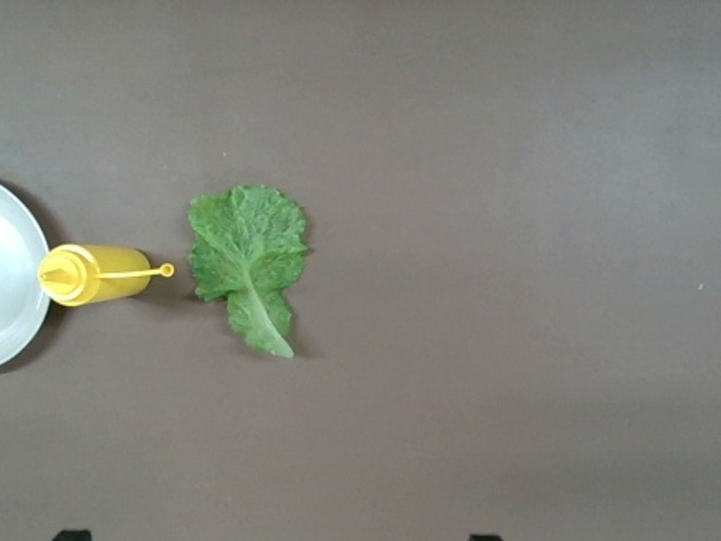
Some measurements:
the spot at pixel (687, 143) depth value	636 millimetres.
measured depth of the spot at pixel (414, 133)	628 millimetres.
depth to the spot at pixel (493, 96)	629 millimetres.
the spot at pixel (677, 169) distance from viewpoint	637 millimetres.
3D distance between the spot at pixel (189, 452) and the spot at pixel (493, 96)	460 millimetres.
